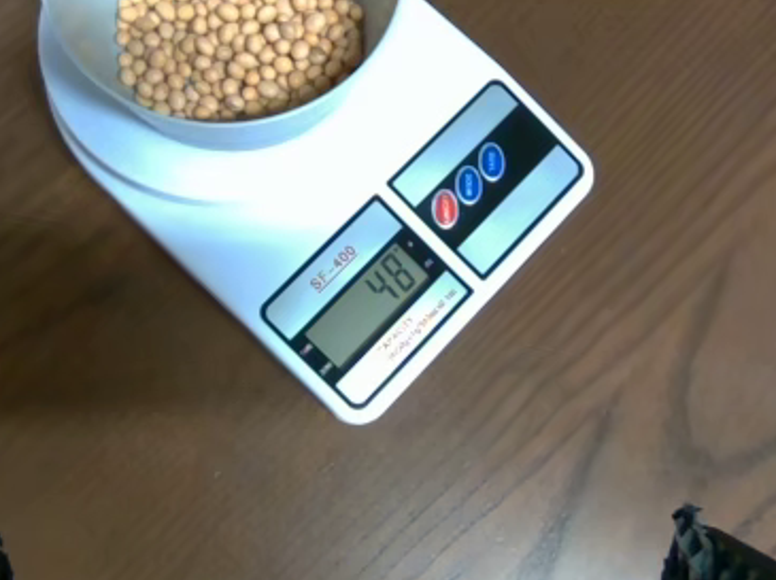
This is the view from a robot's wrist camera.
The display seen at (392,279): left or right of the hand?
right
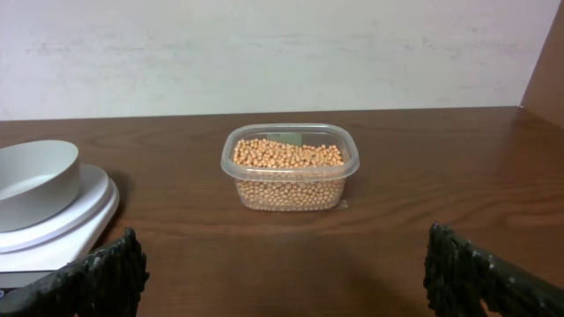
The white scale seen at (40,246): left or right of the hand?
left
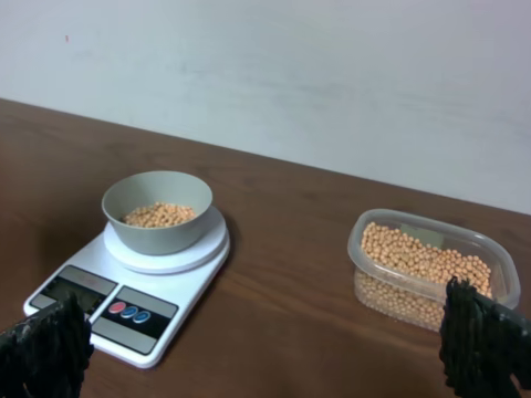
The white digital scale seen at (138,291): left or right of the hand?
left
